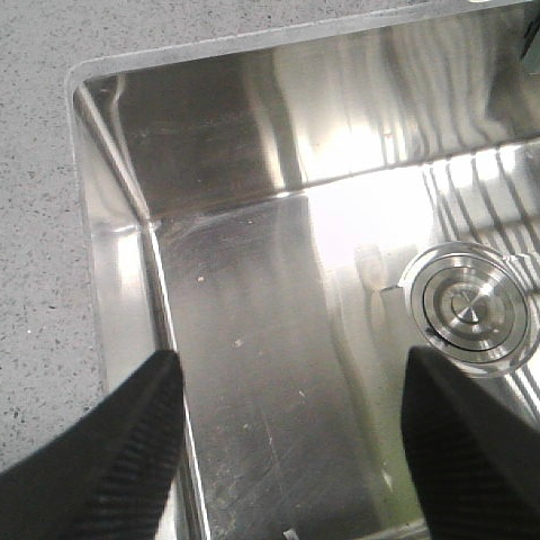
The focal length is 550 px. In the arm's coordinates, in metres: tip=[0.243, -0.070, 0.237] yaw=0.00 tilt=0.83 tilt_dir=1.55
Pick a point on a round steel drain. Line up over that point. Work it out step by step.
Round steel drain: at (469, 307)
Spot straight below the gripper: (268, 485)
Offset right in the picture ≈ 0.185 m
Offset up in the picture ≈ 0.156 m
Picture right, in the arm's axes = (cos(yaw), sin(yaw)) = (cos(0.00), sin(0.00)) = (1.000, 0.000)
Picture up, in the arm's axes = (-sin(yaw), cos(yaw)) = (0.000, 1.000)
Move = offset right · picture right + offset up · picture up = 0.185 · (1.000, 0.000) + 0.156 · (0.000, 1.000) = (0.185, 0.156) m
New position = tip + move = (0.243, -0.070) + (0.185, 0.156) = (0.428, 0.086) m
Length of the move = √(0.185² + 0.156²) = 0.242 m
Lined up before the move (within 0.02 m)? 0.242 ≥ 0.02, so no
